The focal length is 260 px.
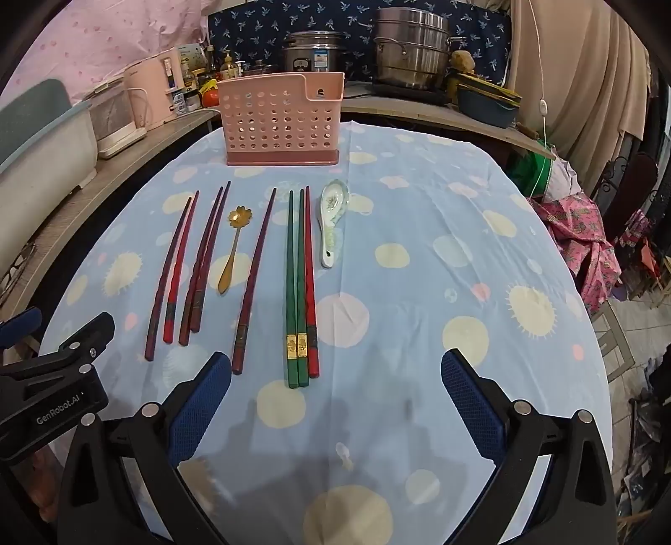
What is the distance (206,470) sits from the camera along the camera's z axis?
0.122 m

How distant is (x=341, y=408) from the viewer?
15.8cm

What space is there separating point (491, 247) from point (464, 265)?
0.058 m

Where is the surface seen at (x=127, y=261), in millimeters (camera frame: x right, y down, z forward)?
(-252, -24, 237)

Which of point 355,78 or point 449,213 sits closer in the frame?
point 449,213

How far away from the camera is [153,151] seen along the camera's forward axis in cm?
38.6

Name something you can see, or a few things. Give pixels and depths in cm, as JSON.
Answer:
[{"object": "pink basket", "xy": [281, 122], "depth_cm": 31.8}, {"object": "white spoon", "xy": [331, 222], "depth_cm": 27.7}]

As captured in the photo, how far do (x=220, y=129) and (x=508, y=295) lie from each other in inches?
26.40

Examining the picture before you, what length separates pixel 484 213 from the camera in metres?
0.306

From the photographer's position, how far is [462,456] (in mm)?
131

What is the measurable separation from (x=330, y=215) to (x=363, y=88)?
0.920 meters

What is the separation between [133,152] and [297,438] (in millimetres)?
633

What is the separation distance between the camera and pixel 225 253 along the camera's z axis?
0.247m

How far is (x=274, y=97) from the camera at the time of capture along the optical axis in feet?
0.940

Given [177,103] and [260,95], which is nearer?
[260,95]

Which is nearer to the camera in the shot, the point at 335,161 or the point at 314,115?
the point at 314,115

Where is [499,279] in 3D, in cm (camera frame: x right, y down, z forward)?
(16.7, -0.2, 23.2)

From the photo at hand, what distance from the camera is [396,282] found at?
0.227 meters
